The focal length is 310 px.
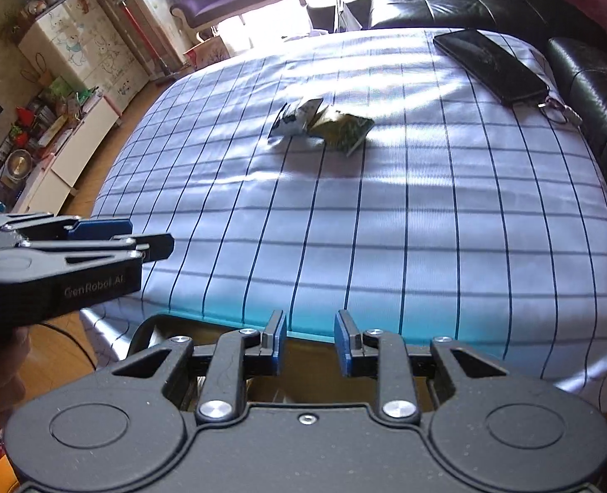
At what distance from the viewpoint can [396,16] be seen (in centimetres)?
94.5

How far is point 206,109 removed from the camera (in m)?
0.417

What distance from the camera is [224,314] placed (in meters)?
0.249

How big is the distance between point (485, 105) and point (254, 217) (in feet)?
0.892

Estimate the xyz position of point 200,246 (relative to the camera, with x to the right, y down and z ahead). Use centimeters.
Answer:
(-10.1, 0.0, 29.3)

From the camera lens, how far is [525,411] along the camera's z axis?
0.046 m

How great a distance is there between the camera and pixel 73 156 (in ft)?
5.553

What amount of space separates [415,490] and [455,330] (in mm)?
182

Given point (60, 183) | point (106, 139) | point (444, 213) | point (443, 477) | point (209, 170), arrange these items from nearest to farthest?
1. point (443, 477)
2. point (444, 213)
3. point (209, 170)
4. point (60, 183)
5. point (106, 139)

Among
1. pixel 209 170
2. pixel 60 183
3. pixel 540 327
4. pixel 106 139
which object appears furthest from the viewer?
pixel 106 139

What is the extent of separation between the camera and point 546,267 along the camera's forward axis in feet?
0.607

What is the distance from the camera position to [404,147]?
0.901ft

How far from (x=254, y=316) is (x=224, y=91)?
354 millimetres

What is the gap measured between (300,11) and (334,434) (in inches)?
123.17

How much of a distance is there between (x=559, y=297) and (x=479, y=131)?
0.575 feet

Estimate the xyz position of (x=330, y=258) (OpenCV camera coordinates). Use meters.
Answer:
(0.021, 0.009, 0.247)

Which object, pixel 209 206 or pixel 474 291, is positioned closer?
pixel 474 291

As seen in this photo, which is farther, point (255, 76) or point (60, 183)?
point (60, 183)

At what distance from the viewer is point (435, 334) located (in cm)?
19.5

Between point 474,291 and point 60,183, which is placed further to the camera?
point 60,183

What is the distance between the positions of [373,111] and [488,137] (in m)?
0.127

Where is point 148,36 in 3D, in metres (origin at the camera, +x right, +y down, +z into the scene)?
(-1.332, -1.784, 1.946)

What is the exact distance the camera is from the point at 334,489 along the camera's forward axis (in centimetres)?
3.7
